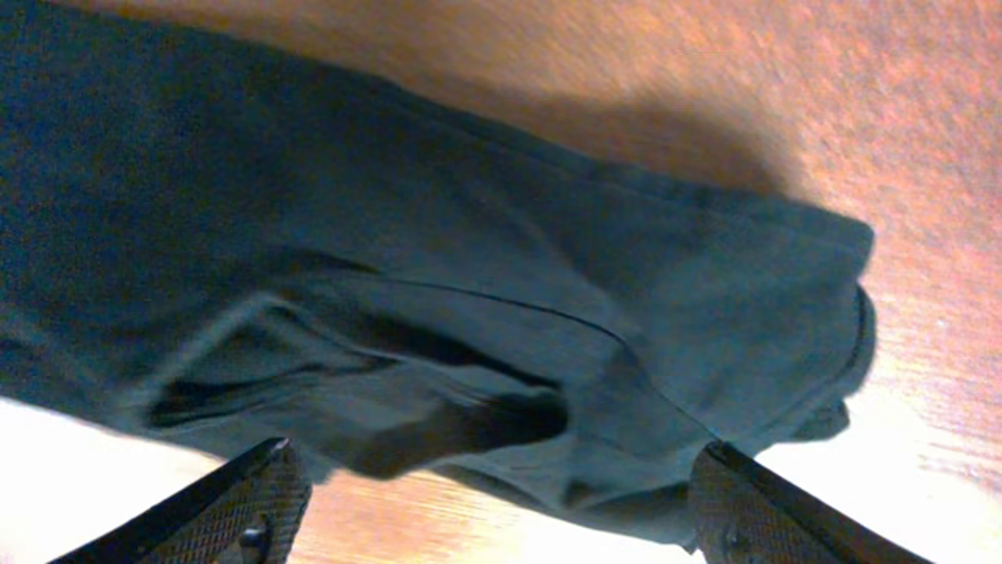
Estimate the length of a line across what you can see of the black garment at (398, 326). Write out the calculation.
Actual span: about 13.2 cm
Endpoints: (362, 471), (453, 111)
Span in the image = sqrt((453 - 362)^2 + (471 - 111)^2) = 371 px
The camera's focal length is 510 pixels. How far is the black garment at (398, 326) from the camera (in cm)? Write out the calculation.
Depth = focal length * actual span / span in the image = 510 * 13.2 / 371 = 18.1 cm
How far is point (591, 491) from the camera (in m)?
0.182
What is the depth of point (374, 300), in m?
0.175
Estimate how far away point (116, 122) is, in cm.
17.3
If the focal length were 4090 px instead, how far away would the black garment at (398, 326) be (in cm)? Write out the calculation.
Depth = focal length * actual span / span in the image = 4090 * 13.2 / 371 = 145.5 cm
